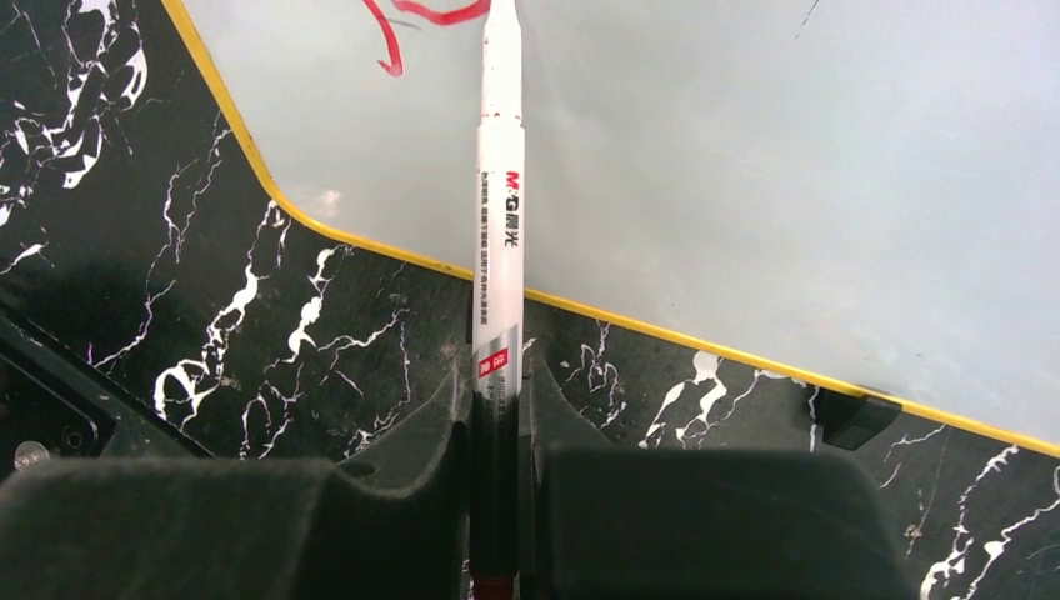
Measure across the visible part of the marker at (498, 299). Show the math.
Real span: about 1.0 cm
Edge pixels: (473, 299), (523, 300)
Span in the image = sqrt((523 - 473)^2 + (300 - 299)^2) = 50 px
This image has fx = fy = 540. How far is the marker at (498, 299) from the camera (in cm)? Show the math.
Distance from the camera = focal length * real span / span in the image = 540 * 1.0 / 50 = 10.8 cm
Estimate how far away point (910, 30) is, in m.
0.098
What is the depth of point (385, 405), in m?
0.253
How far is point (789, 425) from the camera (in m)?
0.231
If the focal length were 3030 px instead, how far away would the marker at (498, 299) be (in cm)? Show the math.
Distance from the camera = focal length * real span / span in the image = 3030 * 1.0 / 50 = 60.6 cm
